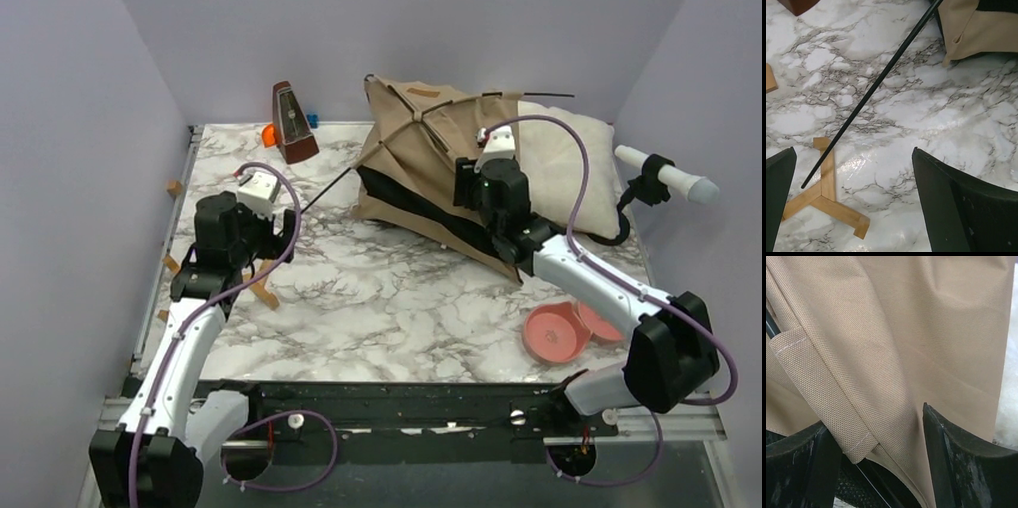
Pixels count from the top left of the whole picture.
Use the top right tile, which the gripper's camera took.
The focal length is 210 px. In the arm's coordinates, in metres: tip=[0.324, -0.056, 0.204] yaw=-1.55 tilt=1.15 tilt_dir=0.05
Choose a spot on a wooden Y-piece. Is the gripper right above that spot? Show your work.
Wooden Y-piece: pixel (824, 194)
Spot straight below the gripper: (866, 171)
Gap right in the picture ≈ -0.063 m
Gap up in the picture ≈ -0.035 m
Picture right, in the arm's axes = (cos(yaw), sin(yaw)) = (cos(-1.55), sin(-1.55)) = (0.021, -1.000)
Picture up, in the arm's axes = (-sin(yaw), cos(yaw)) = (1.000, 0.021)
Move = gap right * picture right + gap up * picture up = -0.063 * (0.021, -1.000) + (-0.035) * (1.000, 0.021) = (-0.036, 0.062) m
New position = tip + move = (0.324, -0.056) + (-0.036, 0.062) = (0.288, 0.006) m
Length of the move = sqrt((-0.036)^2 + 0.062^2) = 0.072 m
Lined up (within 0.02 m)? 0.072 >= 0.02, so no
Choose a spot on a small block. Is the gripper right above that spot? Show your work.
Small block: pixel (766, 78)
Spot straight below the gripper: (866, 171)
Gap right in the picture ≈ -0.175 m
Gap up in the picture ≈ 0.163 m
Picture right, in the arm's axes = (cos(yaw), sin(yaw)) = (cos(-1.55), sin(-1.55)) = (0.021, -1.000)
Picture up, in the arm's axes = (-sin(yaw), cos(yaw)) = (1.000, 0.021)
Move = gap right * picture right + gap up * picture up = -0.175 * (0.021, -1.000) + 0.163 * (1.000, 0.021) = (0.159, 0.178) m
New position = tip + move = (0.324, -0.056) + (0.159, 0.178) = (0.483, 0.122) m
Length of the move = sqrt(0.159^2 + 0.178^2) = 0.239 m
Lined up (within 0.02 m)? 0.239 >= 0.02, so no
